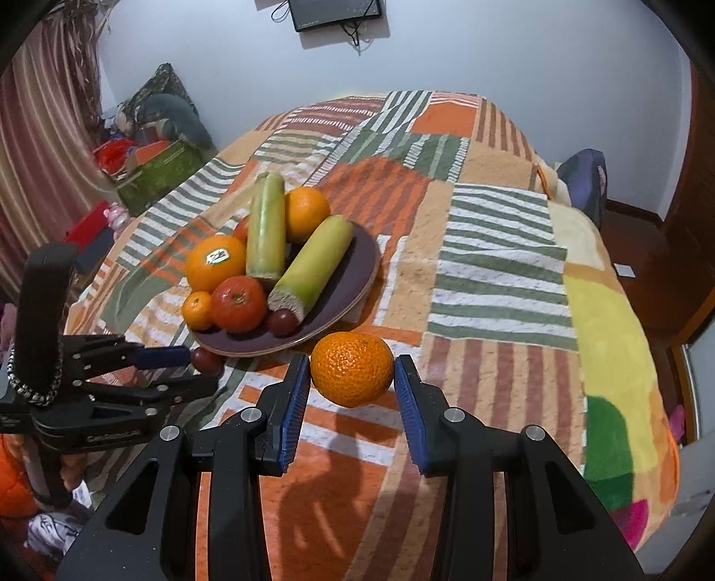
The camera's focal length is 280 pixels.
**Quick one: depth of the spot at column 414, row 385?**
roughly 94 mm

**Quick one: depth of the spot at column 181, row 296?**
roughly 276 mm

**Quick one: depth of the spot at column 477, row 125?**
roughly 430 mm

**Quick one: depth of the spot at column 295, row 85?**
roughly 1058 mm

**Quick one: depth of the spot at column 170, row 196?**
roughly 406 mm

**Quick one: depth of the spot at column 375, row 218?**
roughly 291 mm

